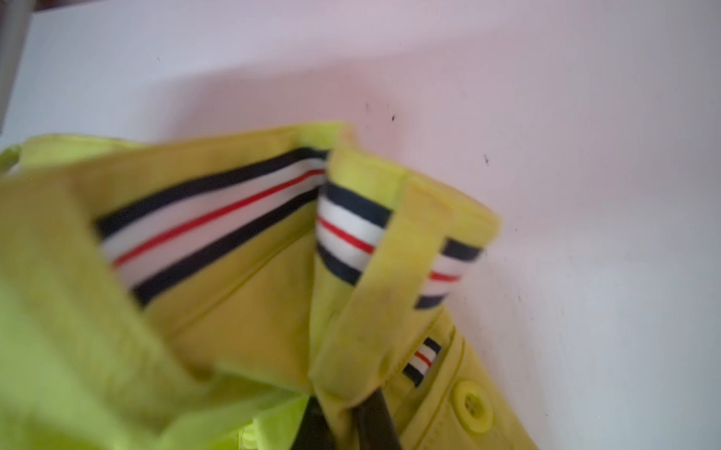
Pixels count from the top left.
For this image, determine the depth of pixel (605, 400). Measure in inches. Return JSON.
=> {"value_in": 6.9}
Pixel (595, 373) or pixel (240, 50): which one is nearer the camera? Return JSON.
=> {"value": "pixel (595, 373)"}
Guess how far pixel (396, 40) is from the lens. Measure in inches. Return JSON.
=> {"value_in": 8.5}
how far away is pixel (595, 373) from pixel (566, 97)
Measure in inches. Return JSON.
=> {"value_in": 7.1}
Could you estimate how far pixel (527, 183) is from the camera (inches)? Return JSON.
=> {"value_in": 7.7}
